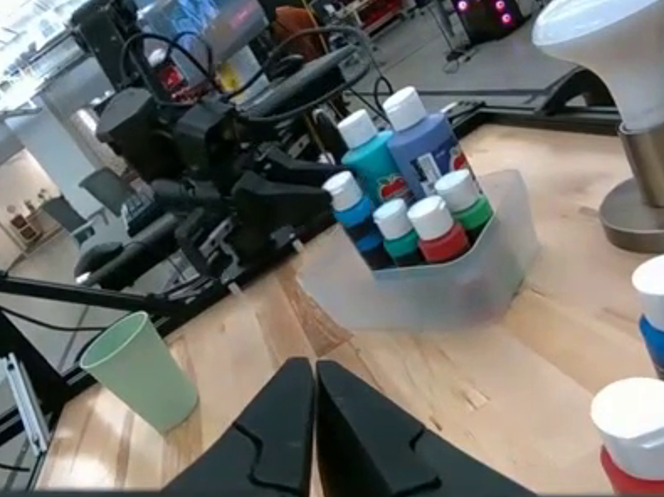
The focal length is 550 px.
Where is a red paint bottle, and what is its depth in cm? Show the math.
Pixel: (442, 237)
Edge pixels: (422, 199), (452, 260)
Size in the image = √((452 - 422)² + (260 - 199)²) = 68 px
Actual size ≈ 4.9 cm
Depth = focal length × actual size / size in the image = 550 × 4.9 / 68 = 39.6 cm
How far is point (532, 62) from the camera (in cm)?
356.1
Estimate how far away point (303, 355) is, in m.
0.530
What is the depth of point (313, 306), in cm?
60.2
